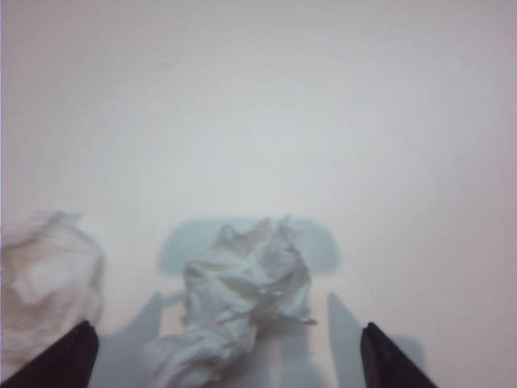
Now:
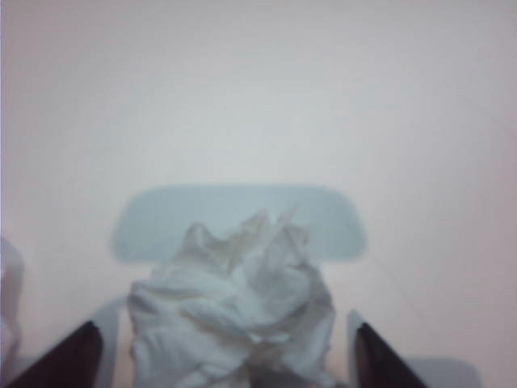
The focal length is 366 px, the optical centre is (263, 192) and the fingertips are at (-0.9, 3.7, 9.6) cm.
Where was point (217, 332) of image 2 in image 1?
[239, 289]
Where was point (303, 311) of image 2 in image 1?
[290, 278]
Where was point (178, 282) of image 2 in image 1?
[215, 259]
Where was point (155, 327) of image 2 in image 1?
[203, 285]
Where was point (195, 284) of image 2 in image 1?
[226, 261]
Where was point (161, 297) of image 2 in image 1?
[205, 268]
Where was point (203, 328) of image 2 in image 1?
[230, 287]
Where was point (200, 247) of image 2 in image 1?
[229, 239]
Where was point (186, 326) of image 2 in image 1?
[221, 285]
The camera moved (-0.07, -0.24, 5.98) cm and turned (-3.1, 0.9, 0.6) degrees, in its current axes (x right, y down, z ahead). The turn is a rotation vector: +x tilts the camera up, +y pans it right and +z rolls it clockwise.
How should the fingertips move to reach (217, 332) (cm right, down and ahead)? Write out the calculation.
In image 1: (239, 289)
Lens distortion: small
With the camera's turn undone = (239, 289) rotated by (3.1, -0.9, -0.6) degrees = (234, 268)
Shift in y = 268 - 332 = -64 px
Pixels from centre = 268 - 192 = 76 px
Depth = (focal length * move down - pixels from centre * move ahead) / shift = (366 * (-0.24) - 76 * 5.98) / (-64) = (-87.84 - 454.48) / (-64) = -542.32 / (-64) = 8.5 cm
Right of the camera = (x - centre x) * depth / focal length = (217 - 263) * 8.5 / 366 = -1.1 cm
Down from the camera = (y - centre y) * depth / focal length = (332 - 192) * 8.5 / 366 = 3.3 cm
From the fingertips = (right, down, depth) - fingertips = (-1.1, 3.3, 8.5) - (-0.9, 3.7, 9.6) = (-0.2, -0.4, -1.1) cm
Between the fingers? maybe
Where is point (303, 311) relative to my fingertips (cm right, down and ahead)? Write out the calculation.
In image 1: (290, 278)
Lens distortion: small
With the camera's turn undone = (290, 278) rotated by (3.1, -0.9, -0.6) degrees = (285, 257)
Shift in y = 257 - 311 = -54 px
Pixels from centre = 257 - 192 = 65 px
Depth = (focal length * move down - pixels from centre * move ahead) / shift = (366 * (-0.24) - 65 * 5.98) / (-54) = (-87.84 - 388.7) / (-54) = -476.54 / (-54) = 8.8 cm
Right of the camera = (x - centre x) * depth / focal length = (303 - 263) * 8.8 / 366 = 1.0 cm
Down from the camera = (y - centre y) * depth / focal length = (311 - 192) * 8.8 / 366 = 2.9 cm
From the fingertips = (right, down, depth) - fingertips = (1.0, 2.9, 8.8) - (-0.9, 3.7, 9.6) = (1.9, -0.8, -0.8) cm
Between the fingers? maybe
